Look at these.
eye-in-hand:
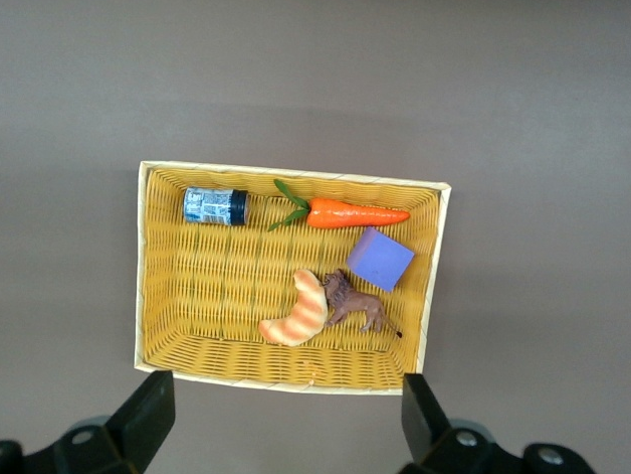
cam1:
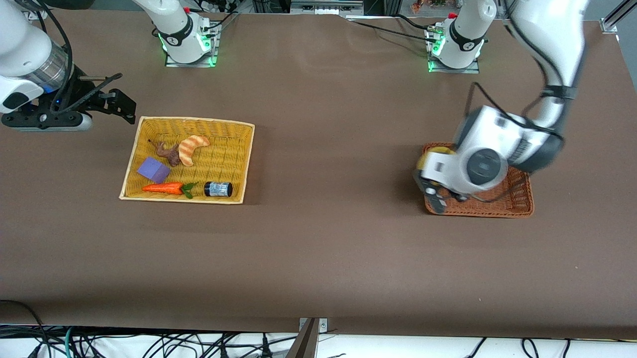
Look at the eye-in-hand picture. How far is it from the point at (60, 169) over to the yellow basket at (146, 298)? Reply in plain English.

Around 8.7 inches, point to point.

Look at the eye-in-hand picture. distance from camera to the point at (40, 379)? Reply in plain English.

Looks like 22.9 inches.

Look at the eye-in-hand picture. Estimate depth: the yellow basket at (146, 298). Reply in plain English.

Looks like 20.3 inches.

